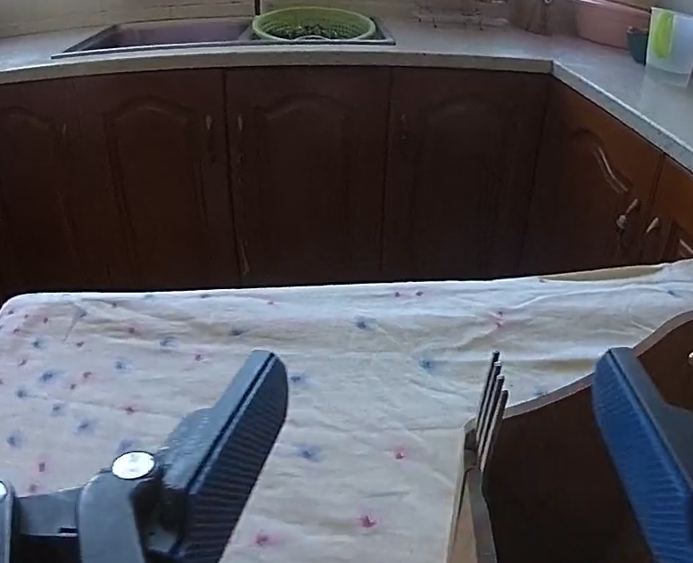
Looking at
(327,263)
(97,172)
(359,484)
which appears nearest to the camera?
(359,484)

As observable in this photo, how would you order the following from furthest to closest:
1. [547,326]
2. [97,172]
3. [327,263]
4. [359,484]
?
[327,263]
[97,172]
[547,326]
[359,484]

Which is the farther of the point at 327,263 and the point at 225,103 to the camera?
the point at 327,263

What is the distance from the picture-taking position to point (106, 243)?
1.296m

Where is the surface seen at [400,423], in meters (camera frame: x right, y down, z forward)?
(0.033, 0.093, 0.350)

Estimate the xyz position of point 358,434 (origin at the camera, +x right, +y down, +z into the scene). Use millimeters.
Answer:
(5, 97, 344)

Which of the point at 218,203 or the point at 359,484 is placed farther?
the point at 218,203

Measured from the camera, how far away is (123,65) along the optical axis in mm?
1052

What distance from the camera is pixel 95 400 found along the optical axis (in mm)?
361

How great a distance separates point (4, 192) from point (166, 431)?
118.1 centimetres

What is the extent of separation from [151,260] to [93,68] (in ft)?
1.608

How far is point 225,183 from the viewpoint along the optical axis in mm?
1225

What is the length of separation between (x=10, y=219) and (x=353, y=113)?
3.048 ft

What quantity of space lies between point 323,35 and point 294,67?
0.659ft

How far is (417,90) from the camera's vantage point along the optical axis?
3.680ft

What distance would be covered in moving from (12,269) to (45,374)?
1.177 metres

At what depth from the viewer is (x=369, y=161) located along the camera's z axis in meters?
1.215

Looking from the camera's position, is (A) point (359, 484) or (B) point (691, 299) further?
(B) point (691, 299)

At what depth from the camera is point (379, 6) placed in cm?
148.1

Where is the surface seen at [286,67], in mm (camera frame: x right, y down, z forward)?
(-134, -438, 1081)

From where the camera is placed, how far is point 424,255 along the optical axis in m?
1.369

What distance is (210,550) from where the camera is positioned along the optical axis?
0.252 ft

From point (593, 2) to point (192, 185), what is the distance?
119.4 cm
